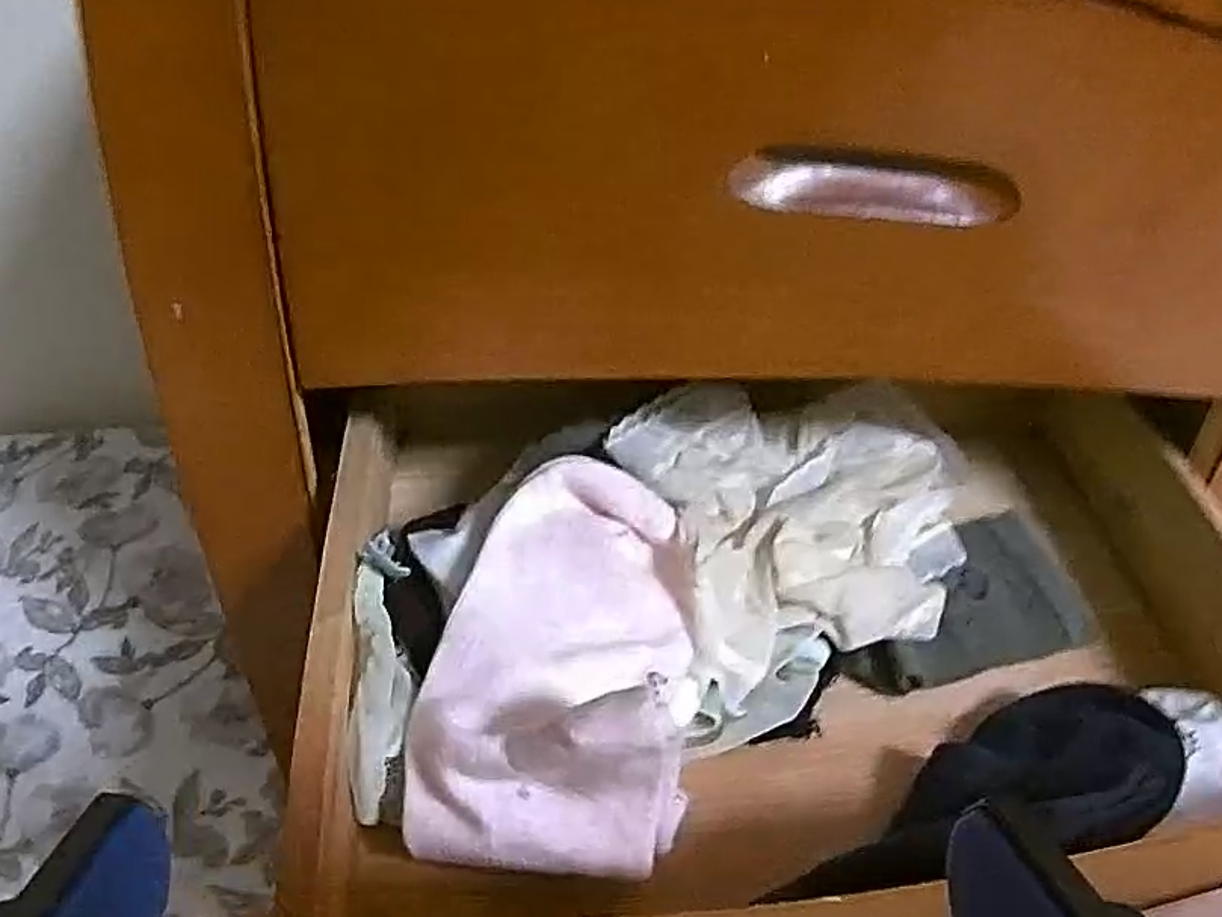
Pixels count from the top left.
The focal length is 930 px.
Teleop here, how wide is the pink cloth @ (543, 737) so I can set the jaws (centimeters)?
To grasp the pink cloth @ (543, 737), the gripper must open about 8.2 cm.

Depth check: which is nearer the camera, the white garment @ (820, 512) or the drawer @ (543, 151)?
Looking at the white garment @ (820, 512) and the drawer @ (543, 151), what sits nearer the lens is the drawer.

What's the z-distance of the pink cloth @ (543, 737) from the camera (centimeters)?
In this image, the depth of the pink cloth @ (543, 737) is roughly 24.2 cm.

